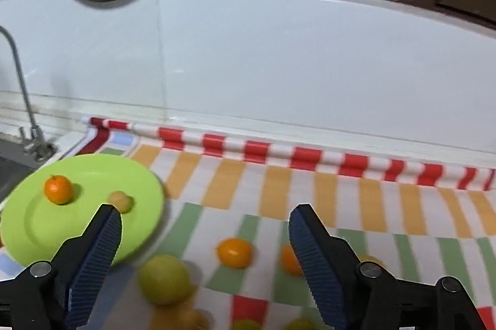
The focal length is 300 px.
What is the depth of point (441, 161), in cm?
36.7
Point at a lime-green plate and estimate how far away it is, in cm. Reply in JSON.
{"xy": [38, 231], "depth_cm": 32.5}
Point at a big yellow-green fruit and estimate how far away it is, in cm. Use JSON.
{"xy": [164, 279], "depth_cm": 24.4}
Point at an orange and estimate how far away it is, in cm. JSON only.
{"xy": [234, 251], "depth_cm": 28.7}
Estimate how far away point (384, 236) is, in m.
0.311
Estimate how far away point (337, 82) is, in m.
0.386
